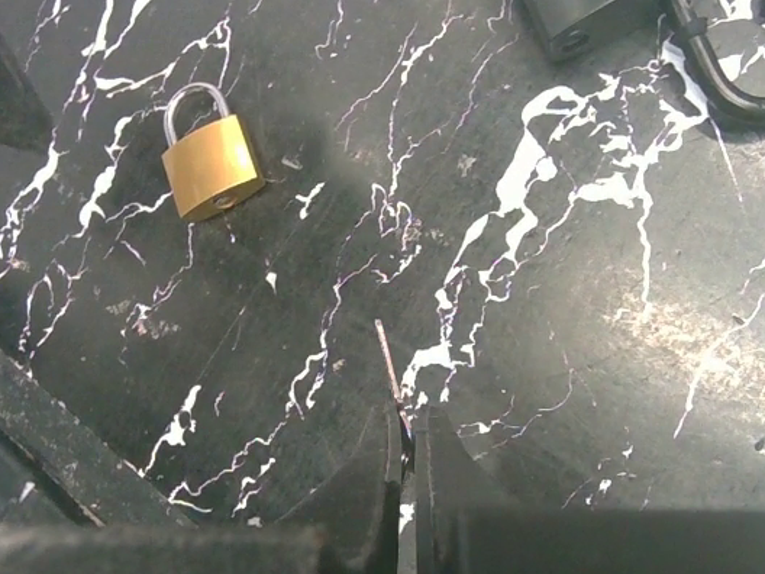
What's the actual width across the small brass padlock at (207, 161), in inches? Leave out the unit. -> 1.4
From the camera's point of view, which is nearer: the small brass padlock at (207, 161) or the black padlock at (732, 42)? -> black padlock
Estimate the real-world distance between the black padlock at (732, 42) and the key at (387, 357). Measure in inches. Leave out the unit. -> 6.4
